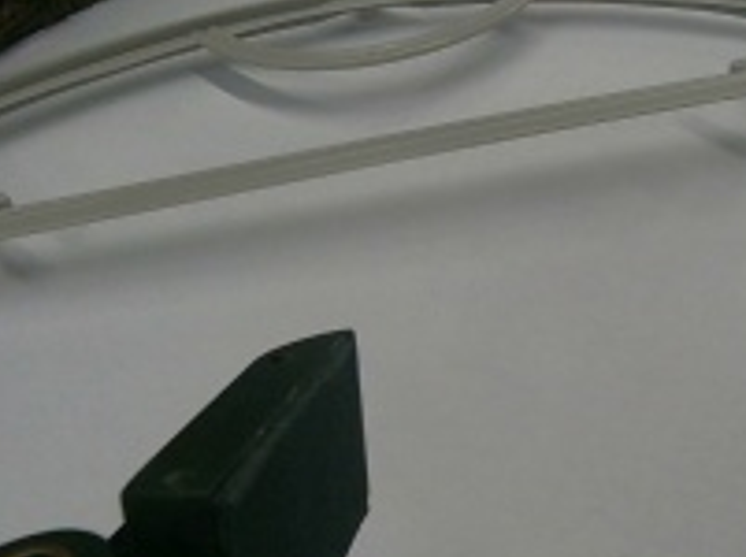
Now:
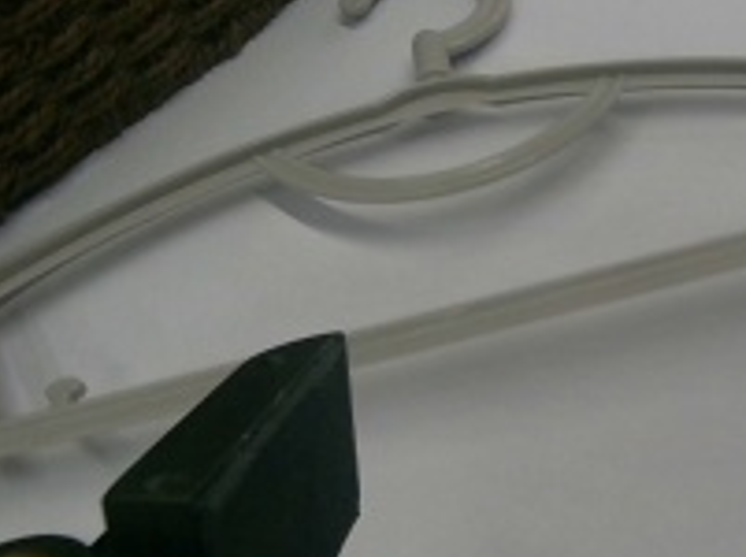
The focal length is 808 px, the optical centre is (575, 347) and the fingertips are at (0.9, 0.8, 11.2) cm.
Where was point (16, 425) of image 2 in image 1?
out of view
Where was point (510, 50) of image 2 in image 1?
out of view
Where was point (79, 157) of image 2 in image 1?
[24, 34]
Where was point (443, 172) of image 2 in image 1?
[366, 47]
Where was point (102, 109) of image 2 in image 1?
out of view
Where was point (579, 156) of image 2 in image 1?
[492, 51]
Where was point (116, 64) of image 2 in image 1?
out of view
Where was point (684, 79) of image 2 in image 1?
out of view
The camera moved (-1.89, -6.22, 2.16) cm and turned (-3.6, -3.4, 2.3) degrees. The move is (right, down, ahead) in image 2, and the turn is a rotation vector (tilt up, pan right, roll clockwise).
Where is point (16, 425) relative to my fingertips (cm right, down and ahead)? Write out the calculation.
Same point in image 1: out of view, so can't triangulate
Depth by eye ~ 22.1 cm
Right of the camera = (x - centre x) * depth / focal length = (16 - 575) * 22.1 / 808 = -15.3 cm
Down from the camera = (y - centre y) * depth / focal length = (425 - 347) * 22.1 / 808 = 2.1 cm
From the fingertips = (right, down, depth) - fingertips = (-15.3, 2.1, 22.1) - (0.9, 0.8, 11.2) = (-16.2, 1.3, 10.9) cm
Between the fingers? no
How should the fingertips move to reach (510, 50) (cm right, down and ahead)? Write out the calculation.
Same point in image 1: out of view, so can't triangulate
Depth by eye ~ 29.3 cm
Right of the camera = (x - centre x) * depth / focal length = (510 - 575) * 29.3 / 808 = -2.4 cm
Down from the camera = (y - centre y) * depth / focal length = (50 - 347) * 29.3 / 808 = -10.8 cm
From the fingertips = (right, down, depth) - fingertips = (-2.4, -10.8, 29.3) - (0.9, 0.8, 11.2) = (-3.3, -11.6, 18.1) cm
Between the fingers? no
